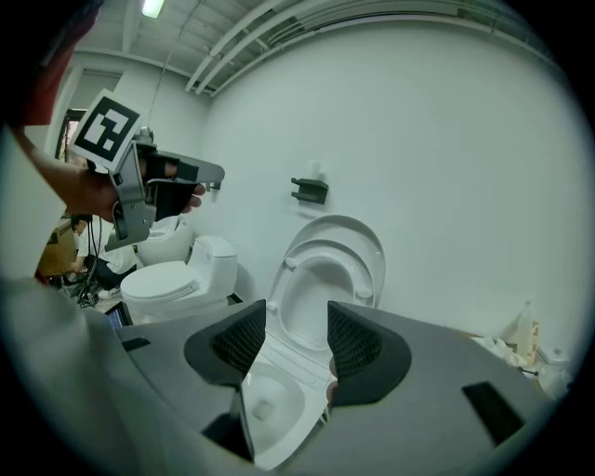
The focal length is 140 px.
* **the toilet seat at <367, 276> distance to camera:** 38.8 cm
* **distance camera to the surface at <384, 247>:** 52.6 cm
* **the surface at <292, 298> depth:** 50.5 cm
* **the surface at <290, 168> depth (from camera):** 76.3 cm
* **straight-line distance the toilet seat at <367, 276> to the surface at <292, 298>:** 28.5 cm
